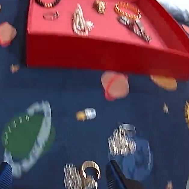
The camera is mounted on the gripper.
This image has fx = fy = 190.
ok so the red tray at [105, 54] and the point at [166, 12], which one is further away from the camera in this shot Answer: point at [166, 12]
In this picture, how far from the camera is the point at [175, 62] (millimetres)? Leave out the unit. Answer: 232
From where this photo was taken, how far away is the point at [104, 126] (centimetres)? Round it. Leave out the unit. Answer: 18
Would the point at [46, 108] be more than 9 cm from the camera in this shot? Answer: yes
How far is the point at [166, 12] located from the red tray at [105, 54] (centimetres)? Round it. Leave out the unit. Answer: 20
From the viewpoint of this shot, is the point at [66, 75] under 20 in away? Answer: yes
